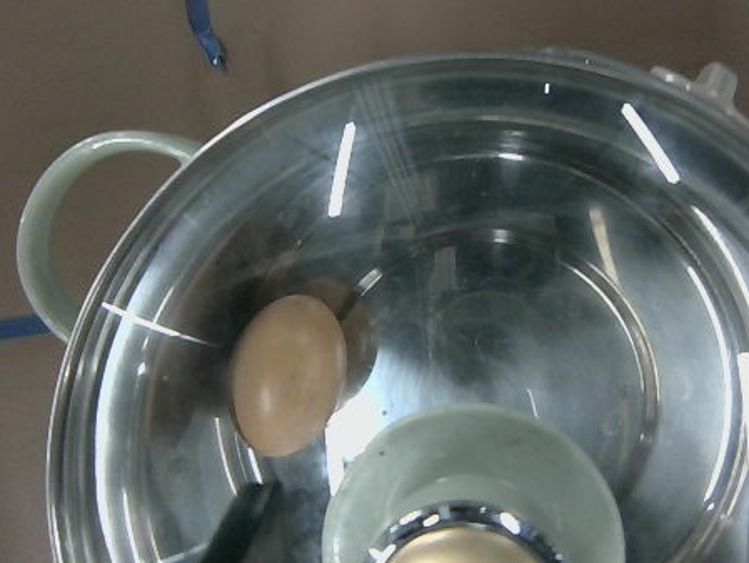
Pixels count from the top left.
Prompt: If the lid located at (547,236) gets towed away from the middle of the image, which side goes last, right or left?
Response: left

Prompt: Would the brown egg located at (289,361) have a bigger row number than the lid in an image array where row 0 is the top?
Response: yes

Prompt: Sweeping across the picture rightward, which of the lid or the brown egg located at (289,361) gets touched first?
Response: the brown egg

